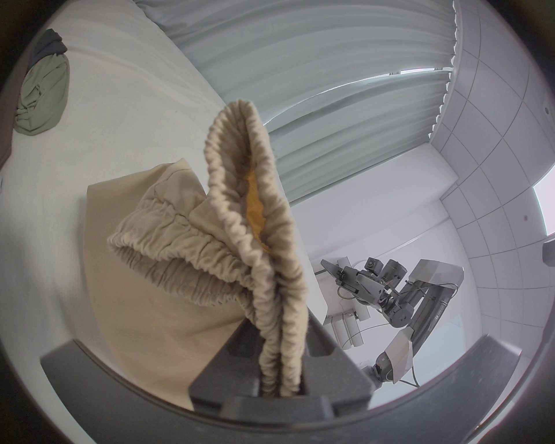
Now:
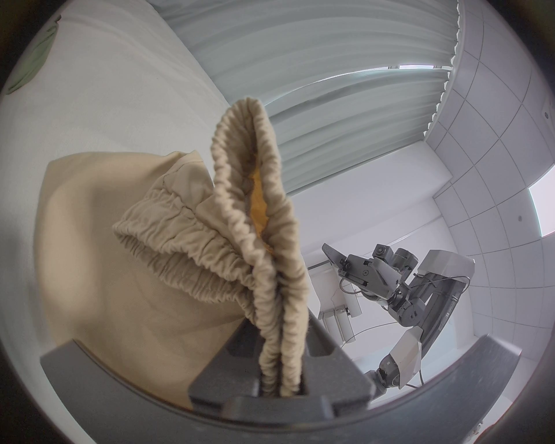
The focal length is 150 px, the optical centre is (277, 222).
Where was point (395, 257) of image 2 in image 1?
[385, 268]
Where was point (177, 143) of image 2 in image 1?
[200, 175]
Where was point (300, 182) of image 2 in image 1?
[307, 189]
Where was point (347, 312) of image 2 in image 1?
[355, 316]
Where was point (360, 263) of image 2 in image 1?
[353, 274]
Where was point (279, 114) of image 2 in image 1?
[284, 127]
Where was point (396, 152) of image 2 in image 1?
[400, 156]
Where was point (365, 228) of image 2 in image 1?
[372, 233]
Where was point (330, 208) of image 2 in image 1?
[337, 214]
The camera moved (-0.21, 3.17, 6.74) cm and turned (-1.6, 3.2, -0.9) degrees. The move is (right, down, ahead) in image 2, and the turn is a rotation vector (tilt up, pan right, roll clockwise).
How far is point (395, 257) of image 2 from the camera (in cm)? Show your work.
In image 1: (385, 268)
Lens distortion: too large to triangulate
Depth ≈ 26.2 cm
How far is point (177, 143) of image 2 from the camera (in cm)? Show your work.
In image 1: (200, 175)
Lens distortion: too large to triangulate
Depth ≈ 23.9 cm
